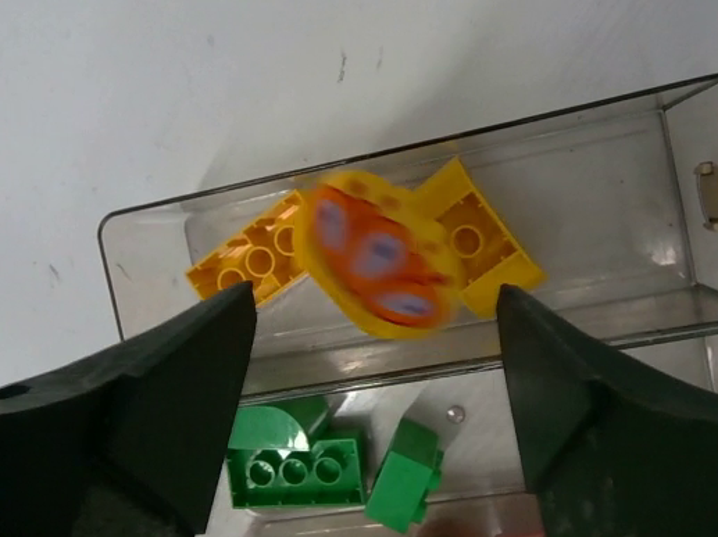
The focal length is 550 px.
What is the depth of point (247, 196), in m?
0.253
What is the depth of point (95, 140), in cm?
26.8
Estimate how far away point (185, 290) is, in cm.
26.4
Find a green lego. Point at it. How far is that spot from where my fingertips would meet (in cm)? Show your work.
Where the fingertips would meet: pixel (374, 299), depth ≈ 14.9 cm
Green lego: pixel (408, 475), depth ≈ 22.1 cm
Ahead = object depth − fingertip depth = 22.1 − 14.9 = 7.2 cm
Right of the fingertips ≈ 1.1 cm
Down from the fingertips ≈ 8.1 cm
Straight-line distance = √(ahead² + right² + down²) = √(7.2² + 1.1² + 8.1²) = 10.9 cm
